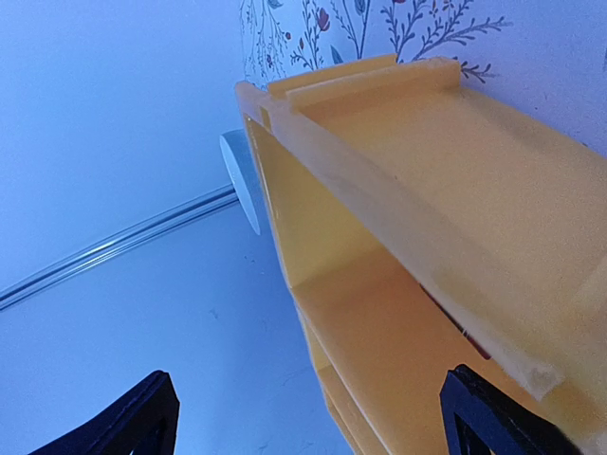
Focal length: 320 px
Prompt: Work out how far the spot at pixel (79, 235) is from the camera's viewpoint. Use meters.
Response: The spot at pixel (79, 235) is at a depth of 0.488 m.

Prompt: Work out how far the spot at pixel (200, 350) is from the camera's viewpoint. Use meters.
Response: The spot at pixel (200, 350) is at a depth of 0.506 m.

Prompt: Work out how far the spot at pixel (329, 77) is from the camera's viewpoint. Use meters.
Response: The spot at pixel (329, 77) is at a depth of 0.092 m.

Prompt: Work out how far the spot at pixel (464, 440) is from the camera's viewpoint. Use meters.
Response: The spot at pixel (464, 440) is at a depth of 0.077 m.

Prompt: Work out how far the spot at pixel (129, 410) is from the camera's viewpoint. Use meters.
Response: The spot at pixel (129, 410) is at a depth of 0.067 m.

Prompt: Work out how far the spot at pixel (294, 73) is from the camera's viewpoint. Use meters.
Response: The spot at pixel (294, 73) is at a depth of 0.247 m.

